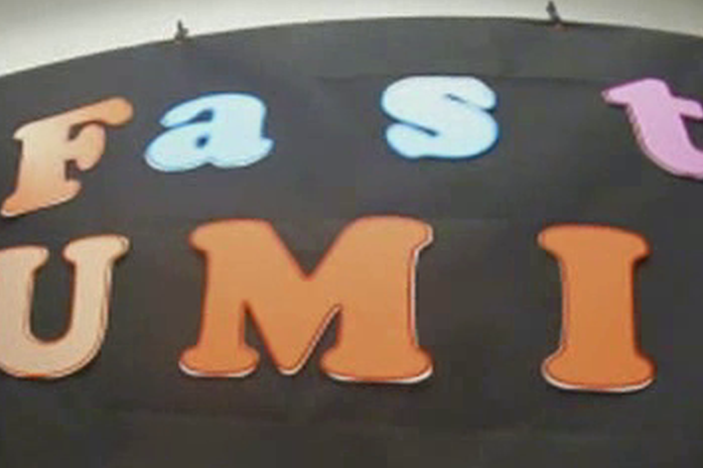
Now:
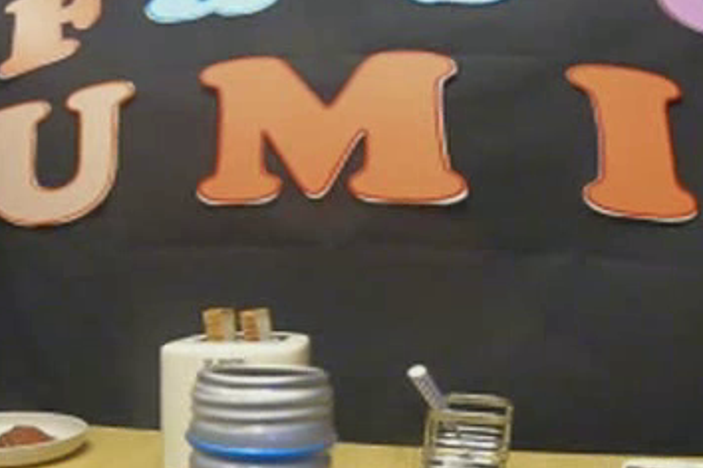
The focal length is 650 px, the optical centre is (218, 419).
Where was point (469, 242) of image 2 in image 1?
[428, 419]
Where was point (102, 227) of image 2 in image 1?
[88, 384]
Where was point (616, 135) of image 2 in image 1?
[580, 302]
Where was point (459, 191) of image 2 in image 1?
[424, 370]
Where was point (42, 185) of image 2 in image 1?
[36, 336]
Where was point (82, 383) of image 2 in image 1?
out of view
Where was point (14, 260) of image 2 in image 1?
[4, 407]
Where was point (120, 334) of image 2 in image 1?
out of view
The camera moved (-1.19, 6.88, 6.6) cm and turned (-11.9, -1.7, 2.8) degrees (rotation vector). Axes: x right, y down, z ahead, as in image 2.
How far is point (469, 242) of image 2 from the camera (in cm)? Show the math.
Match in image 1: (428, 419)
Lens distortion: too large to triangulate
Estimated depth ≈ 79.0 cm
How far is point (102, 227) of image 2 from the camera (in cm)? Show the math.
Match in image 1: (88, 384)
Lens distortion: too large to triangulate
Estimated depth ≈ 99.1 cm
